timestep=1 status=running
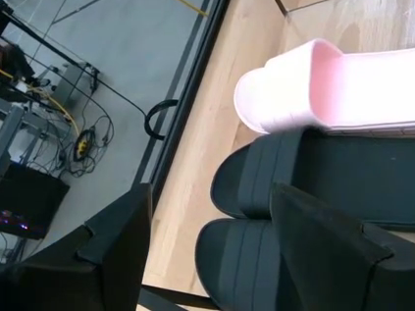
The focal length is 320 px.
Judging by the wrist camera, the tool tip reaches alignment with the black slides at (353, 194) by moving down.
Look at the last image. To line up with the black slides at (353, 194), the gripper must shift right.
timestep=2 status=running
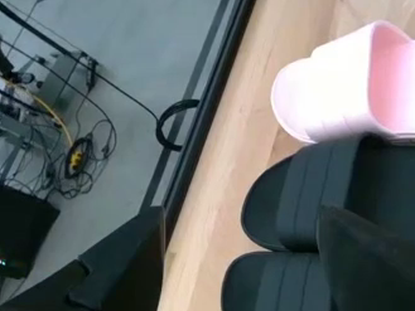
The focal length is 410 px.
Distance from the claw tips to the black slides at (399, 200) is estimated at 9 inches.
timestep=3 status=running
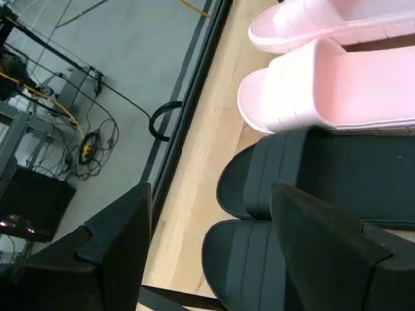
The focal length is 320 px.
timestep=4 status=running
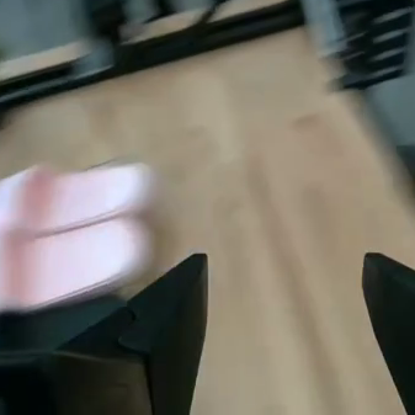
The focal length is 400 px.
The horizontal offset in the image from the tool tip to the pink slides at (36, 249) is 10 inches to the left.
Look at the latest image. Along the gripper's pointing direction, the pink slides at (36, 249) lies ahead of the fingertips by 12 inches.
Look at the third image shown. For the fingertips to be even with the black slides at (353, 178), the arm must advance 6 inches.
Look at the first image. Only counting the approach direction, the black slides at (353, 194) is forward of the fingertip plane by 6 inches.
